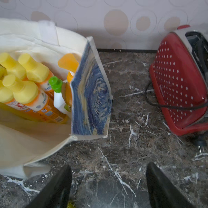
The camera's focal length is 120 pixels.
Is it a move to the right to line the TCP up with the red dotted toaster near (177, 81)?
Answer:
yes
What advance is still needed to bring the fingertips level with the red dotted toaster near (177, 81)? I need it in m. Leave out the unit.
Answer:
0.235
